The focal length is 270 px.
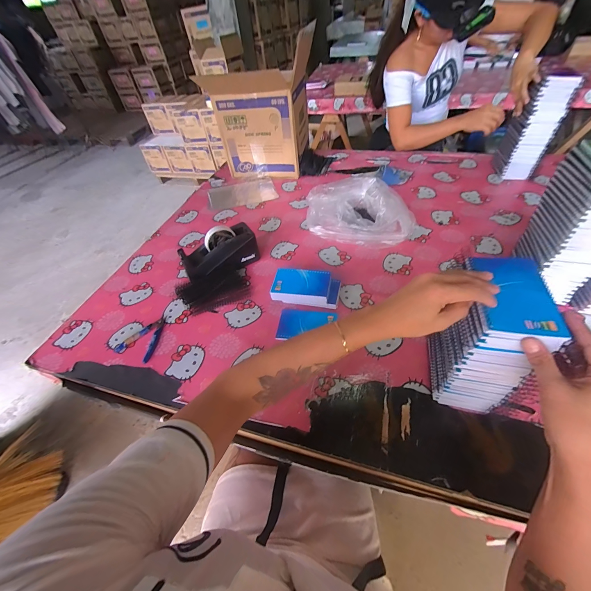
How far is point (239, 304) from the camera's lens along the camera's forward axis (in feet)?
2.25

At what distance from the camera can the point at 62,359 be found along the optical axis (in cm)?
61.9

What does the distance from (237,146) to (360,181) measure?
546 millimetres

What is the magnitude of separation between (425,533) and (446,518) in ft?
0.32

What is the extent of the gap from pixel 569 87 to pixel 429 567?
1.63 meters

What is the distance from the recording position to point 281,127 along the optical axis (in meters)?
1.01

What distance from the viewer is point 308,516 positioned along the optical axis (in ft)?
1.75

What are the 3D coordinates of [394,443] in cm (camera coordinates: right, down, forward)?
(16.5, 24.7, 45.3)

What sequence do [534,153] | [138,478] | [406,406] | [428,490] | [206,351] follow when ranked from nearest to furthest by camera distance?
[138,478]
[428,490]
[406,406]
[206,351]
[534,153]

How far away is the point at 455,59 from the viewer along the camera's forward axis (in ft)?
3.47

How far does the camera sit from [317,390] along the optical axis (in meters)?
0.52

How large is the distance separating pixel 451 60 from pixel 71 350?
1.61 meters

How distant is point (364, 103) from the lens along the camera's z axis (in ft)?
6.37

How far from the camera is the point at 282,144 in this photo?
1.06 meters

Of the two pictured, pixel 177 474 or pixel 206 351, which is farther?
pixel 206 351

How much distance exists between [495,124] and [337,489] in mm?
1216

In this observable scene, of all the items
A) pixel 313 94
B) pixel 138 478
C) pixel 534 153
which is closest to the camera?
pixel 138 478

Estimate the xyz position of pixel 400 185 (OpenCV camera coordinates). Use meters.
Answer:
(0.385, -0.403, 0.999)

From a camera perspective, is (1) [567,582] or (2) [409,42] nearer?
(1) [567,582]

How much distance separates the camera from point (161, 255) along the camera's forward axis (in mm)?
865

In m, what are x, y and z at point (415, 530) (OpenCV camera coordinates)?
(0.463, 0.909, 1.048)

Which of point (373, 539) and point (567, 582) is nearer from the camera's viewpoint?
point (567, 582)

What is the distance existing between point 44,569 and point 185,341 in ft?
1.55
